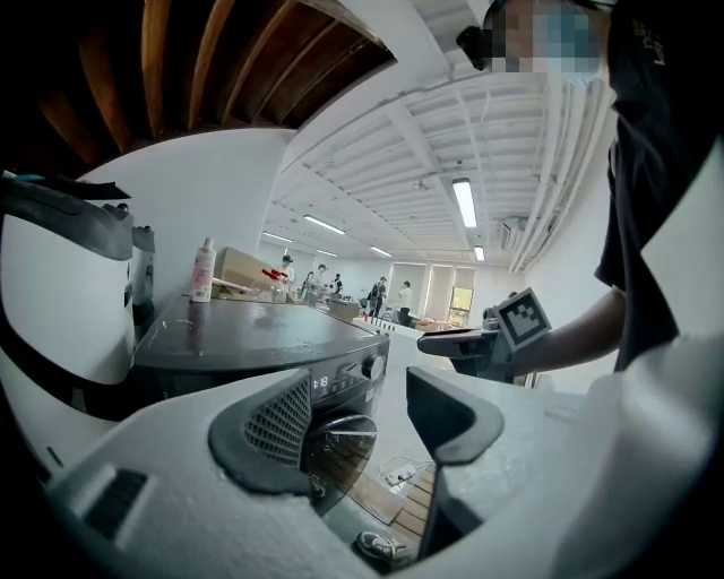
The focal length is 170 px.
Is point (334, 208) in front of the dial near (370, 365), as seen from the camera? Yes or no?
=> No.
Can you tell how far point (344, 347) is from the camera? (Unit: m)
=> Roughly 0.398 m.
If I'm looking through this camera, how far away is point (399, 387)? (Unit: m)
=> 2.186 m from the camera.
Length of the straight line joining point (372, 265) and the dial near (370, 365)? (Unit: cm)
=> Around 473.0 cm.
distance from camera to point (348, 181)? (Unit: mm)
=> About 2593 mm from the camera.
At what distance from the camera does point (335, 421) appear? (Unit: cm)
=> Its depth is about 31.3 cm.
